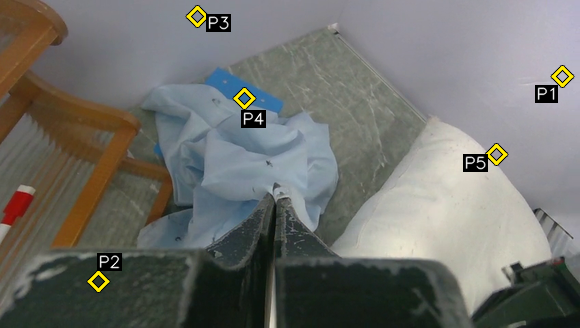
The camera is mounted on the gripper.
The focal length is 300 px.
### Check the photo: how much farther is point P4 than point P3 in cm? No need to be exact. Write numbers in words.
ten centimetres

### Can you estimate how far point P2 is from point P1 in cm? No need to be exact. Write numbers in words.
seventy-six centimetres

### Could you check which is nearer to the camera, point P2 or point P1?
point P2

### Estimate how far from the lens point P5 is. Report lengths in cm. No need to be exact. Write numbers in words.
seventy centimetres

